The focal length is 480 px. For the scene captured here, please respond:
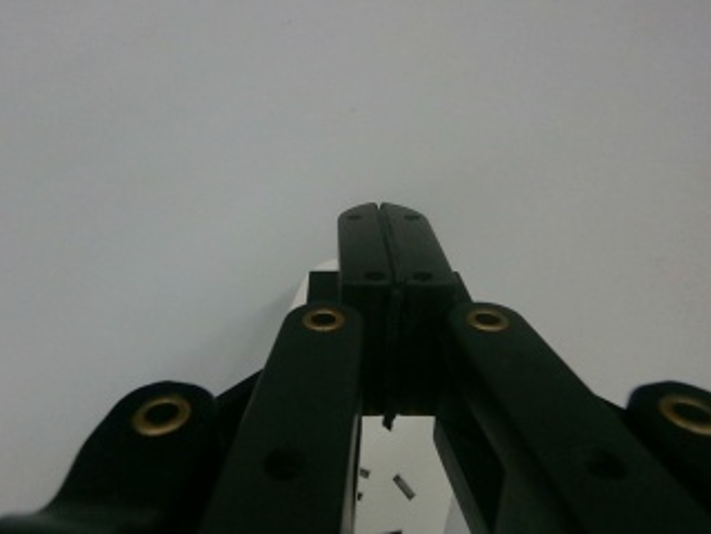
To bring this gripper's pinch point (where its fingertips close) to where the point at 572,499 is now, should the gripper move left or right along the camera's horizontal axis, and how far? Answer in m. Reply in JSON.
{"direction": "right", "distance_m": 0.019}

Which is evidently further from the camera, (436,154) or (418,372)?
(436,154)

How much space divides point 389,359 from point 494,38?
26.2cm

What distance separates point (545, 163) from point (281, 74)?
15.1 cm

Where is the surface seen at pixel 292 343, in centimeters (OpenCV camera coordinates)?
(-0.9, 1.1, 7.2)

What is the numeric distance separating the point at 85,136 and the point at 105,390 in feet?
0.454

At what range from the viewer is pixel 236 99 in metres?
0.260

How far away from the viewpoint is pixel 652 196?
0.766 ft

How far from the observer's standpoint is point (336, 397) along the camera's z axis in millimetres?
62

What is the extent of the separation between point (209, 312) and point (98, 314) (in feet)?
0.153

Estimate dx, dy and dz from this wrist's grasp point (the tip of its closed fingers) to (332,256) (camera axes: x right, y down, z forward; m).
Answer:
(-0.013, 0.000, 0.107)

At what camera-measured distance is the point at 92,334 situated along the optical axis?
0.195 meters

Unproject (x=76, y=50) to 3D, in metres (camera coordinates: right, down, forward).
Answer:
(-0.165, -0.128, 0.279)

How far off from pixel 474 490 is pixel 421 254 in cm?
4.3

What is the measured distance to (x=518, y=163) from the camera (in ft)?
0.793

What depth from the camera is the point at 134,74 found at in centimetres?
26.9

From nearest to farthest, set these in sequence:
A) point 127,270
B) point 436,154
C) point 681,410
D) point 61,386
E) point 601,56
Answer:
point 681,410, point 61,386, point 127,270, point 436,154, point 601,56

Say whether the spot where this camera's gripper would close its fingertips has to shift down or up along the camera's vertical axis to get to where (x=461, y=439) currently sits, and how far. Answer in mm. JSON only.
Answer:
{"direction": "down", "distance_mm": 32}

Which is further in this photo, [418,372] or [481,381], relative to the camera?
[418,372]

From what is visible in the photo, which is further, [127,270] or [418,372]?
[127,270]

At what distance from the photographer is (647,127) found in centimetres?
25.5

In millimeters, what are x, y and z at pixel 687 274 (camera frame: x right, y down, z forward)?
(146, 3, 214)

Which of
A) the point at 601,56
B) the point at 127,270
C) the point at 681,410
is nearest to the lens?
the point at 681,410

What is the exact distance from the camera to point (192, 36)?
0.285 metres

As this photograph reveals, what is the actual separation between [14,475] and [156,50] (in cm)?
23.0

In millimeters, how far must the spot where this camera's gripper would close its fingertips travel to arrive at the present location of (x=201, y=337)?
113

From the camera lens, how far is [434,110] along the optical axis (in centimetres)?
25.9
